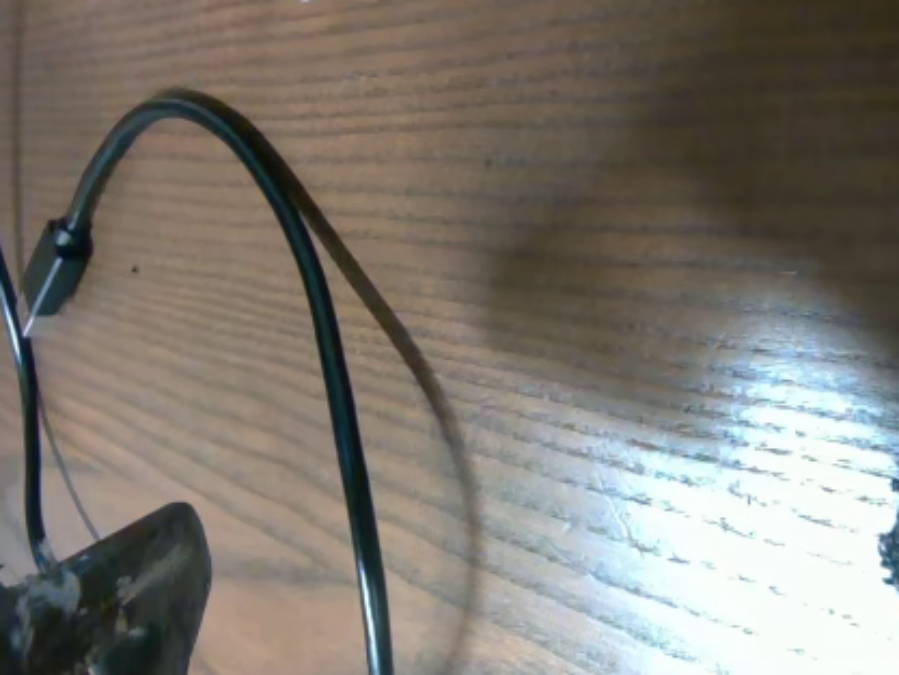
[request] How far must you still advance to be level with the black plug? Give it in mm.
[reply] 112
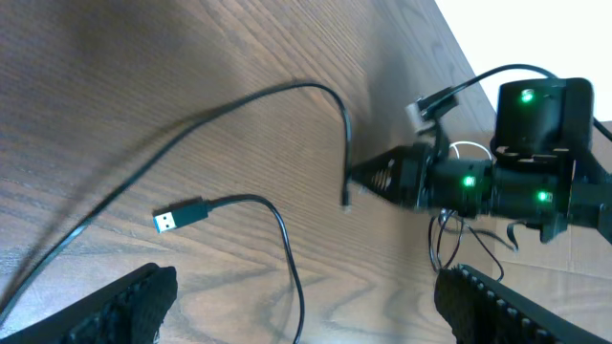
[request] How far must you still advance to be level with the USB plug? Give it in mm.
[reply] 131
